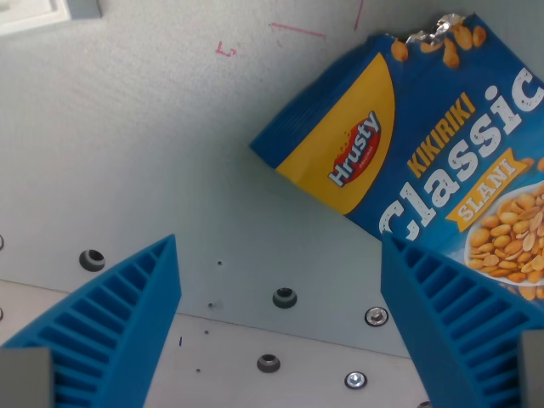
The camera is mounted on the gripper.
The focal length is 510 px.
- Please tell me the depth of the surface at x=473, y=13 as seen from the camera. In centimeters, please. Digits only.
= 28.8
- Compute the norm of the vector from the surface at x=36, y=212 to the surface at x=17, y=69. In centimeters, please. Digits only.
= 9.5
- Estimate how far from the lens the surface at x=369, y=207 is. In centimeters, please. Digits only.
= 31.8
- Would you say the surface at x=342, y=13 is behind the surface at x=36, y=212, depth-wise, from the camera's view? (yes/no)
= no
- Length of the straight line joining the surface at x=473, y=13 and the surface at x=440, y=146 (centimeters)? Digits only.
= 7.4
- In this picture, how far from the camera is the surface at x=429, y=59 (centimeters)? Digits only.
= 28.5
